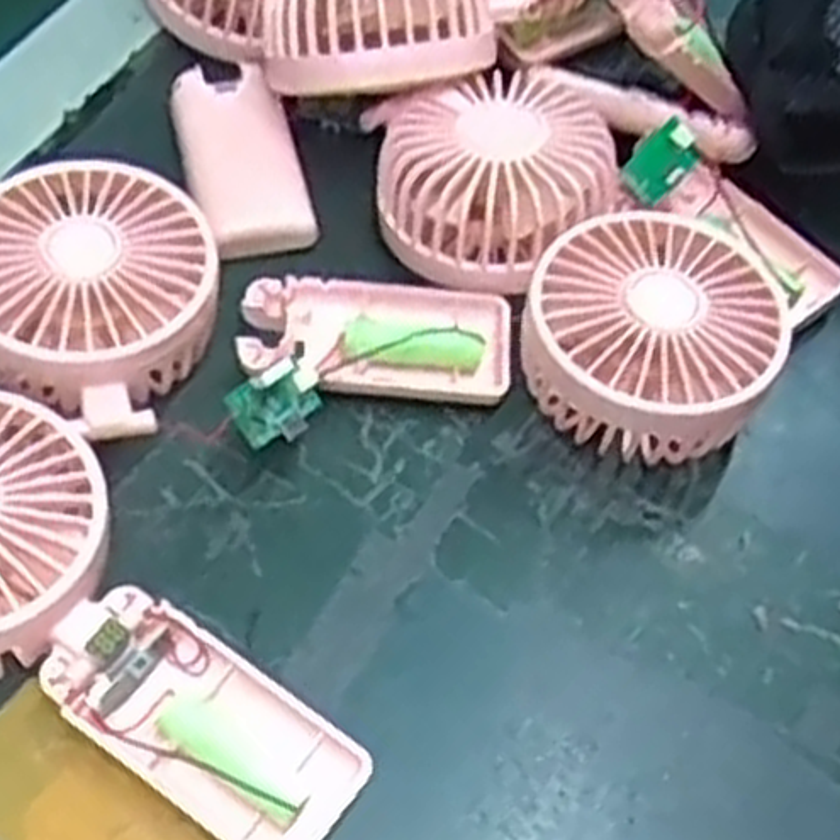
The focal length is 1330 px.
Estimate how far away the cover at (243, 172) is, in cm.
50.6
